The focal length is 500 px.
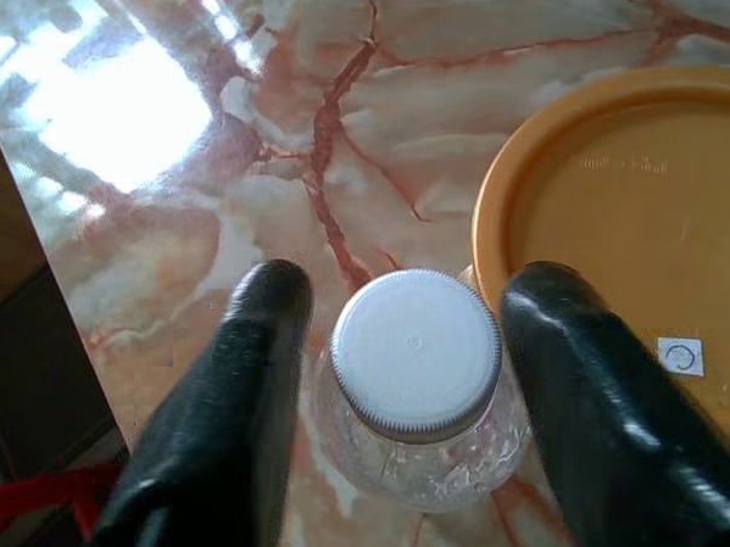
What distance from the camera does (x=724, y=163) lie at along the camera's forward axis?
15.3 centimetres

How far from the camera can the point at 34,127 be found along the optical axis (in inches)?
12.43

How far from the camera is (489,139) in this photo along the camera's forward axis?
0.235 metres

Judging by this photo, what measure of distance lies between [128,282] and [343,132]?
13.3 cm

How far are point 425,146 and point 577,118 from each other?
89mm

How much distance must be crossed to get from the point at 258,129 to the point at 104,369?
0.145 meters

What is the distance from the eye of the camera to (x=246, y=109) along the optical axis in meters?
0.277

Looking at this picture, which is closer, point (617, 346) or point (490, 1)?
point (617, 346)

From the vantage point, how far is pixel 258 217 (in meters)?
0.247

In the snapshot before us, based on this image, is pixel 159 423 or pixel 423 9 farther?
pixel 423 9

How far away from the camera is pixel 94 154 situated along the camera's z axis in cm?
29.4

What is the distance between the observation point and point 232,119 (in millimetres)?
276

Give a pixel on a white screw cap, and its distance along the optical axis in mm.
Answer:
(413, 351), 92 mm

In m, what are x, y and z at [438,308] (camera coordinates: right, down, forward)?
(0.014, 0.007, 0.095)

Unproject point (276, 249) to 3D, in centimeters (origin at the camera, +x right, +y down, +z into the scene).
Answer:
(-4.3, -1.2, 23.9)

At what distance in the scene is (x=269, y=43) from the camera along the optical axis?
0.958 feet

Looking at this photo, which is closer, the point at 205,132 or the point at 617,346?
the point at 617,346

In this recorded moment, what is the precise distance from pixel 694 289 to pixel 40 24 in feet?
1.413
